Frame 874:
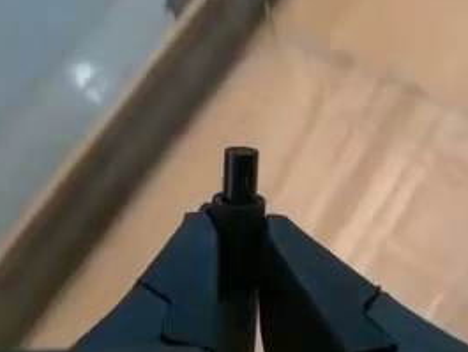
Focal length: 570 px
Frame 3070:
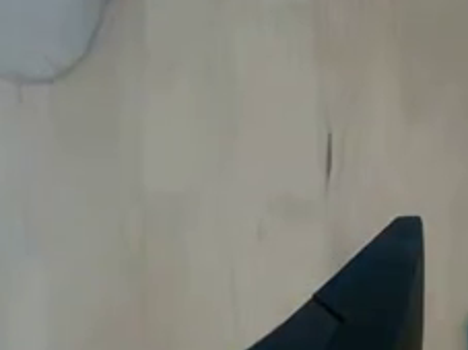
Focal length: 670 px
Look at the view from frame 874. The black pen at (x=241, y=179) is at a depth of 10.5 cm.
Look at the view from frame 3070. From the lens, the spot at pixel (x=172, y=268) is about 36.2 cm away.
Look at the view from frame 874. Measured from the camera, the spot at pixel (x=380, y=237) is 22.0 cm away.
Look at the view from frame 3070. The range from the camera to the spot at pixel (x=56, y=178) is 38.5 cm.
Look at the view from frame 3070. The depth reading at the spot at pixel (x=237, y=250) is 35.8 cm.
